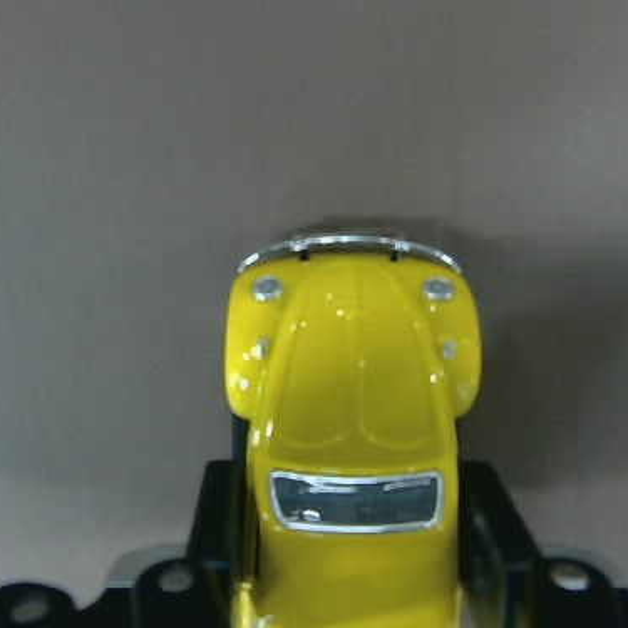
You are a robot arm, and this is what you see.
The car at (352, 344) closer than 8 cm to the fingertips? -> Yes
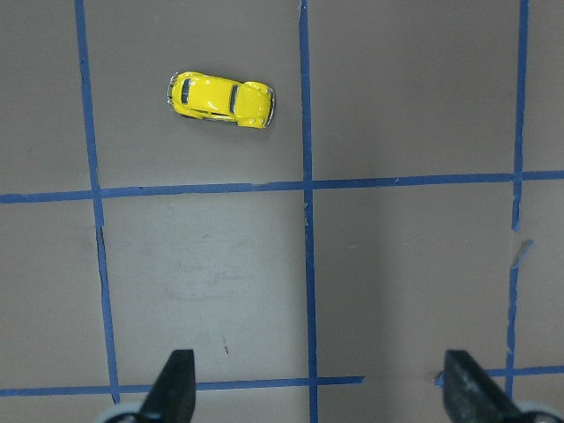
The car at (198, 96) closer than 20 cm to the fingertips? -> No
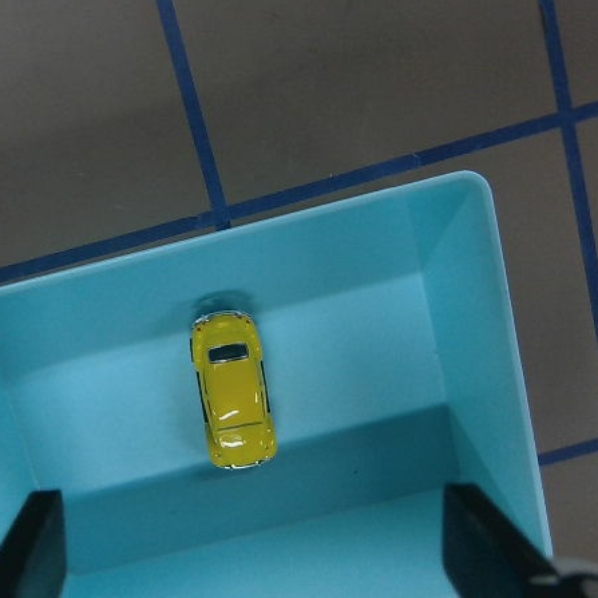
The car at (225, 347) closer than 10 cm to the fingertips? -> No
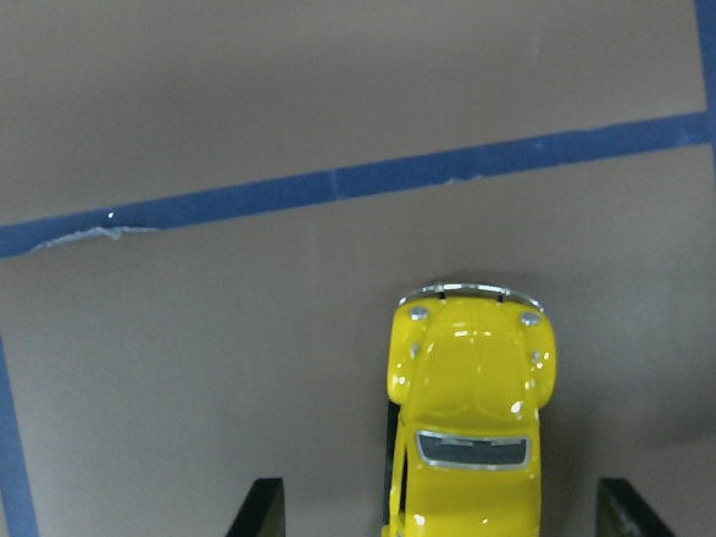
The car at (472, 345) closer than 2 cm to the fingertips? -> No
